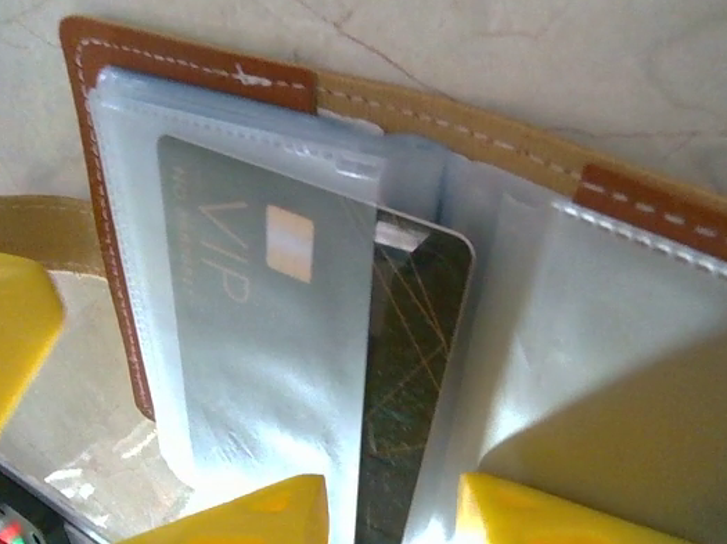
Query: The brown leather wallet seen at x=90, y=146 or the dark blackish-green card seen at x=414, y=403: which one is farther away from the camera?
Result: the brown leather wallet
